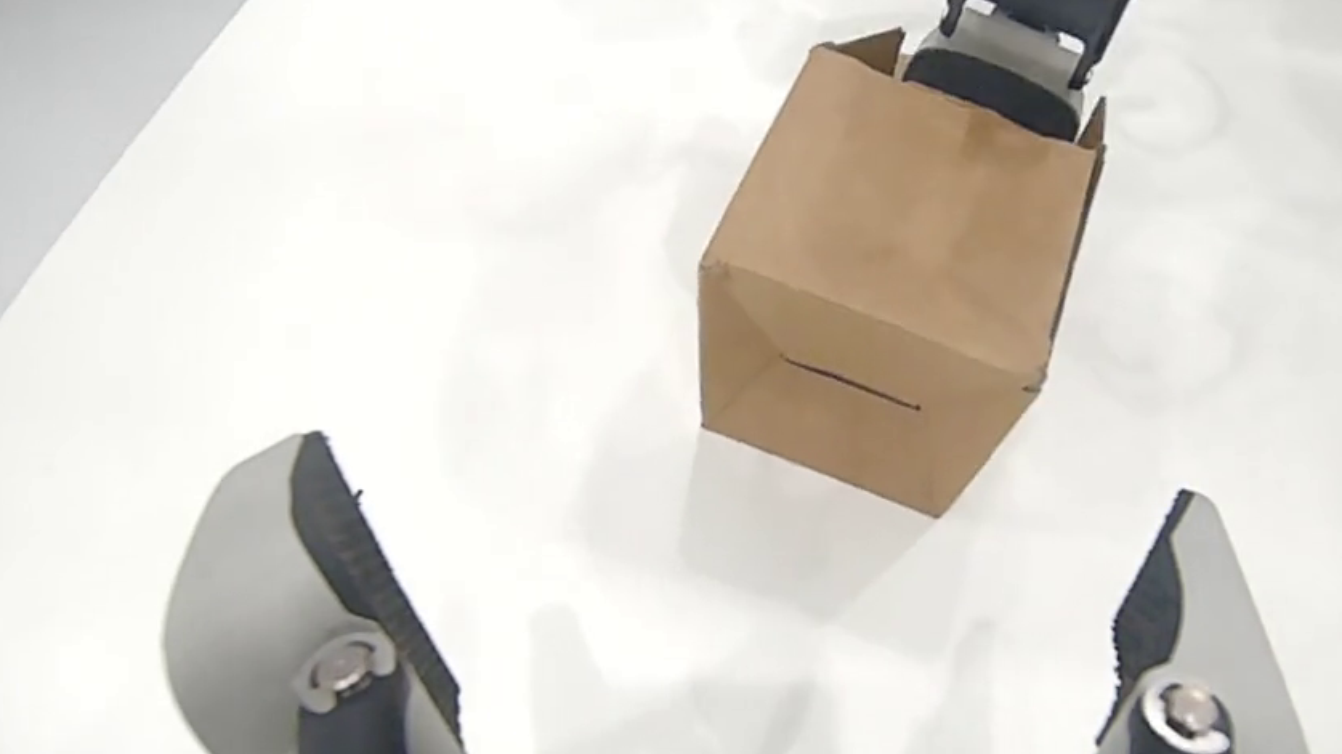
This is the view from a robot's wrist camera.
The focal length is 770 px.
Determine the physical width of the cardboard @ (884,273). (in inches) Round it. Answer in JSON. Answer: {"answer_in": 3}
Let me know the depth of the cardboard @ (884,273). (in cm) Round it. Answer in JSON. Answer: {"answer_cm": 18}
